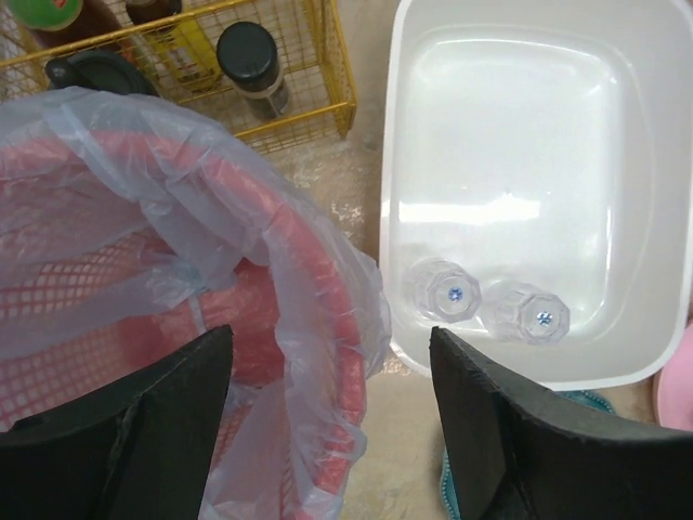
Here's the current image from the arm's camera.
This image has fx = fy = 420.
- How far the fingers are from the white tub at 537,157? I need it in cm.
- roughly 37.4 cm
